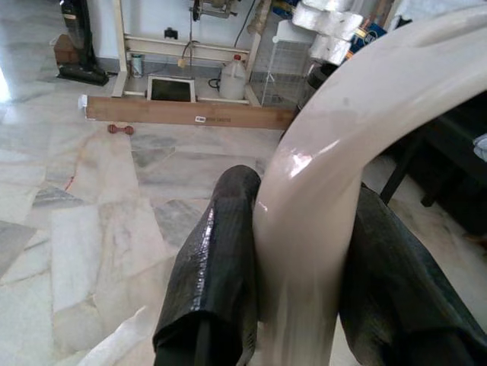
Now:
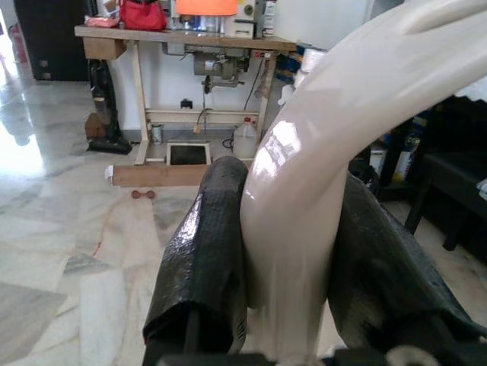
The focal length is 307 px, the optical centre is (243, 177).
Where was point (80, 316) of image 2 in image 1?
[51, 250]
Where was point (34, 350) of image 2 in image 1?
[2, 281]
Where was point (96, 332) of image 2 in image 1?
[69, 267]
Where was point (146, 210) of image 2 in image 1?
[124, 146]
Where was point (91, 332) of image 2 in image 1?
[64, 267]
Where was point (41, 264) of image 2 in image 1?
[7, 196]
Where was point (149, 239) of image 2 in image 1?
[127, 177]
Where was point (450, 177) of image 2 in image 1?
[445, 132]
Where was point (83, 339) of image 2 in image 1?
[55, 273]
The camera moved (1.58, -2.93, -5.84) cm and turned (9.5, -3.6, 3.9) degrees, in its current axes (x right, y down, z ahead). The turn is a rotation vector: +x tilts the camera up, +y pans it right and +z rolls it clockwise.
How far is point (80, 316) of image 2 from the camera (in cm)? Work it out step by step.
In image 1: (51, 250)
Lens distortion: small
Corrected for the turn = (51, 250) rotated by (-9.5, 3.6, -3.9) degrees = (74, 316)
Shift in x = 74 - 80 = -6 px, too small to triangulate
Estimated depth ≈ 89.8 cm
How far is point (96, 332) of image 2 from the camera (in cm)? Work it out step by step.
In image 1: (69, 267)
Lens distortion: small
Corrected for the turn = (69, 267) rotated by (-9.5, 3.6, -3.9) degrees = (91, 333)
Shift in x = 91 - 96 = -5 px, too small to triangulate
Estimated depth ≈ 85.9 cm
